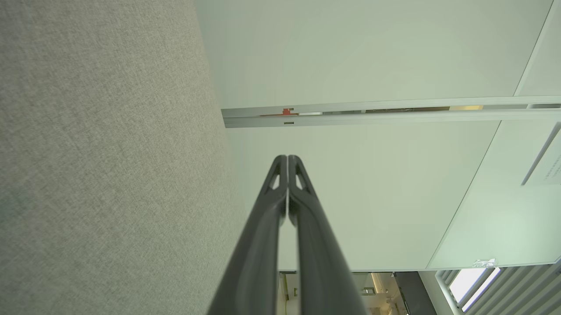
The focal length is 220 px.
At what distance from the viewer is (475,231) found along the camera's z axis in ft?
3.16

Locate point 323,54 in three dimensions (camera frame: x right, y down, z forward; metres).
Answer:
(0.129, -0.285, 0.636)

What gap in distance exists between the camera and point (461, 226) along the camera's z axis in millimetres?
955

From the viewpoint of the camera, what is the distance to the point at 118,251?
16.9 cm

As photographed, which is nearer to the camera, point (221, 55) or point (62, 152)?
point (62, 152)

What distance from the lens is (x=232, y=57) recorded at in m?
0.66

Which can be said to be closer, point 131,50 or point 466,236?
point 131,50

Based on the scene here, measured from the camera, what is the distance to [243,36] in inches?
24.61

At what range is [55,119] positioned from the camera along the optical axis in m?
0.13

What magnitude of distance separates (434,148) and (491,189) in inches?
14.19

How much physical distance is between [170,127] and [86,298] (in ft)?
0.54

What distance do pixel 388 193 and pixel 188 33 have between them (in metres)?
0.90

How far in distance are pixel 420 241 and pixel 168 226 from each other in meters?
1.20

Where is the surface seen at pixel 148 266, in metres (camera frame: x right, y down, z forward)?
(-0.127, 0.114, 0.201)

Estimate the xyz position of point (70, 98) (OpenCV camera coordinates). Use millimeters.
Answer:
(-138, -34, 135)

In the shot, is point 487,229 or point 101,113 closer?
point 101,113

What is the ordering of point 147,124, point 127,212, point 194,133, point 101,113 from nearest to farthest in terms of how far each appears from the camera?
point 101,113
point 127,212
point 147,124
point 194,133

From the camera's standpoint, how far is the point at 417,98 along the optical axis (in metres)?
0.68

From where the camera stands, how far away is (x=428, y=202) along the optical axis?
0.90 metres

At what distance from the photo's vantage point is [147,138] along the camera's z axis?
0.20 meters

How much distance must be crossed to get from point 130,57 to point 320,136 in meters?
0.66

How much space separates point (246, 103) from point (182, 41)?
46.2 cm

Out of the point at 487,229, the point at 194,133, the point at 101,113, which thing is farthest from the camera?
the point at 487,229
